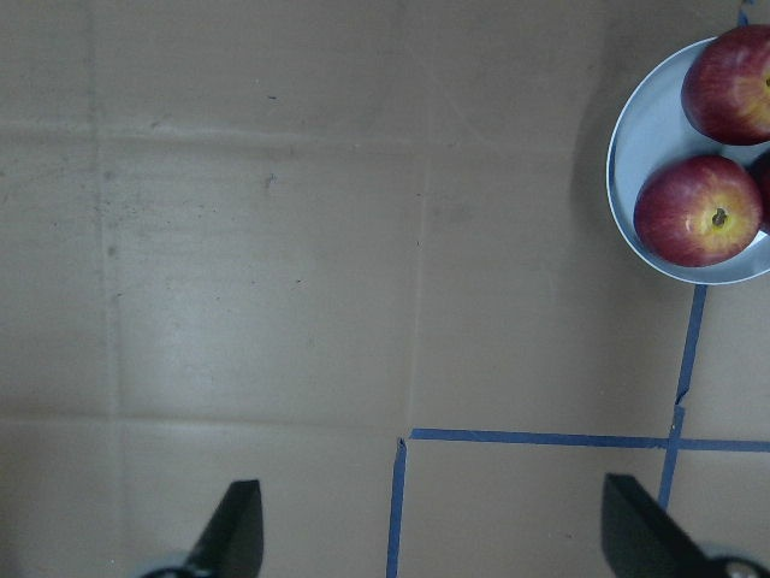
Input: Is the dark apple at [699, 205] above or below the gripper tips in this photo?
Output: In the photo, the dark apple at [699, 205] is above the gripper tips.
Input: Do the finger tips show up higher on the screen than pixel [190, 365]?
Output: No.
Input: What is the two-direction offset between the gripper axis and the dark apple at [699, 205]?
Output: In the gripper frame, pointing the fingers straight at the dark apple at [699, 205] calls for a shift of 19.7cm to the right and 9.5cm up.
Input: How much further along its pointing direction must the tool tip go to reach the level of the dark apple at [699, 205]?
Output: I'd say 22.3cm.
